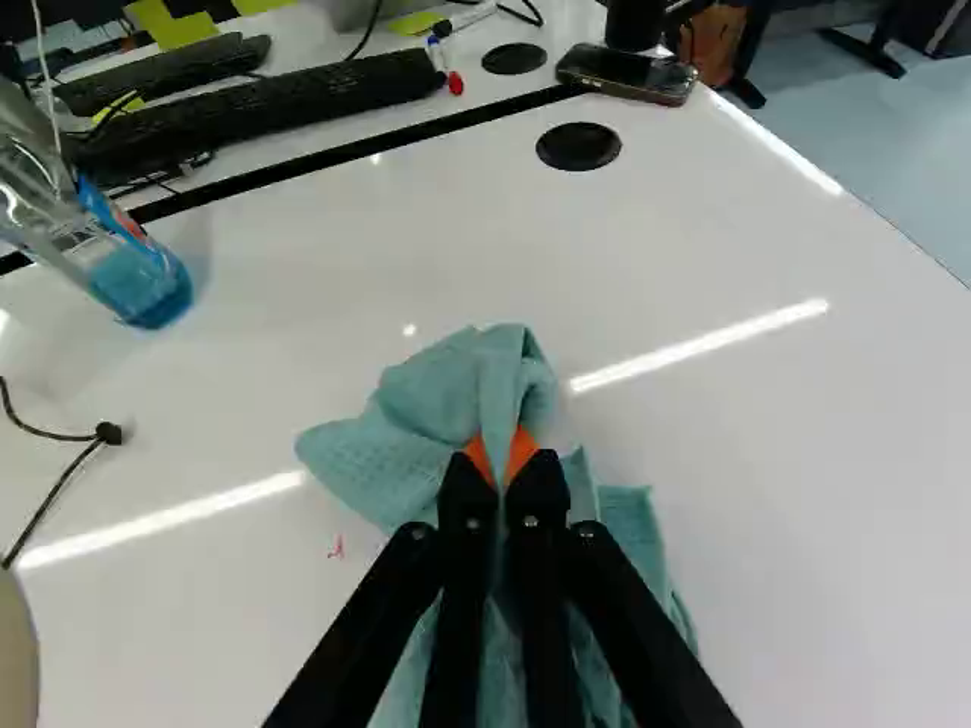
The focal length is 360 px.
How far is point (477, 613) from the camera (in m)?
0.099
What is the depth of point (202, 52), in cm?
56.8
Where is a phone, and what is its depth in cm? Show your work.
Position in the image: (665, 82)
Edge pixels: (562, 60), (692, 84)
Apparent size = √((692 − 562)² + (84 − 60)²) = 132 px
Actual size ≈ 15.9 cm
Distance = focal length × actual size / apparent size = 360 × 15.9 / 132 = 43.4 cm
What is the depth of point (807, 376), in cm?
24.3
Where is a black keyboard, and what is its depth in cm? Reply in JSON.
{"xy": [220, 56], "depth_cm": 55.0}
